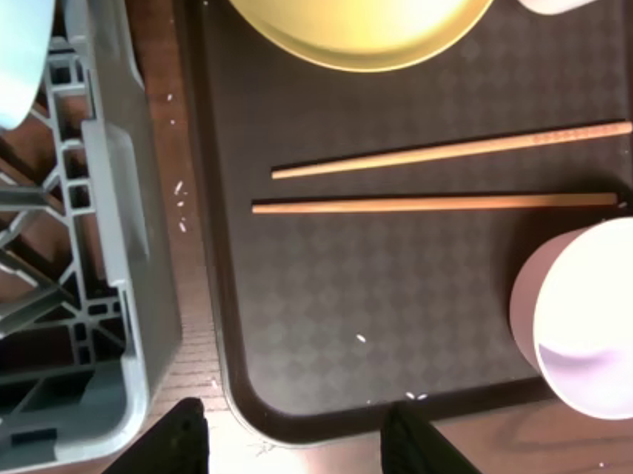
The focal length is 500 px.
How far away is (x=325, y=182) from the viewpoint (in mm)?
306

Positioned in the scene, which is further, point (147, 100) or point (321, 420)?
point (321, 420)

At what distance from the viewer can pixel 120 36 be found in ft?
0.79

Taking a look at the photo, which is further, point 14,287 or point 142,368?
point 14,287

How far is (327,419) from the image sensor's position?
314 mm

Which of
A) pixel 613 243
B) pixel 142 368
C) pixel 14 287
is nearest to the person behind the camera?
pixel 142 368

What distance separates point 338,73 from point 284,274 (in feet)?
0.41

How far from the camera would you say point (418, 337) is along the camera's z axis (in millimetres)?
323

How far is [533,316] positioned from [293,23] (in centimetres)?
21.7

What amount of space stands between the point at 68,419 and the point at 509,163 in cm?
28.9

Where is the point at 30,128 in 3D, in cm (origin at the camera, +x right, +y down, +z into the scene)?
(-15.8, -6.0, 26.9)

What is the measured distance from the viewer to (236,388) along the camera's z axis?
300 mm

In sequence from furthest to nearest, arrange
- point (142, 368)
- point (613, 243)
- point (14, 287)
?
1. point (613, 243)
2. point (14, 287)
3. point (142, 368)

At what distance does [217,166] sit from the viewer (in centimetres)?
29.3

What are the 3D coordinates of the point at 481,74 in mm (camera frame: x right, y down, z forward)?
(103, -102, 320)

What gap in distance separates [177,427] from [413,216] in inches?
10.10

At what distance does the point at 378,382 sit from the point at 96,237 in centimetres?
19.2

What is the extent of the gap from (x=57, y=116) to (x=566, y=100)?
1.014 feet

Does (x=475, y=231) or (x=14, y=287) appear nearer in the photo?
(x=14, y=287)

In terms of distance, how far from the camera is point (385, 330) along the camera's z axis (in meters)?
0.32

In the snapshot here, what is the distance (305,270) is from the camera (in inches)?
12.06

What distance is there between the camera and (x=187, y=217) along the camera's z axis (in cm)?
29.2

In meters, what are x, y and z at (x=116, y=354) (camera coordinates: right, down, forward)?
(-0.113, 0.066, 0.275)
